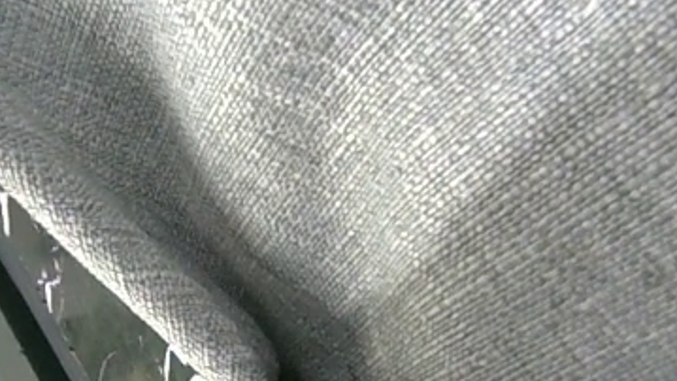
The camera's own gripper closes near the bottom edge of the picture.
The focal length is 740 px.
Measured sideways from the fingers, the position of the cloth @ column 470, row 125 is 0.026 metres right.
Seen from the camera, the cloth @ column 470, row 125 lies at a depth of 0.094 metres.
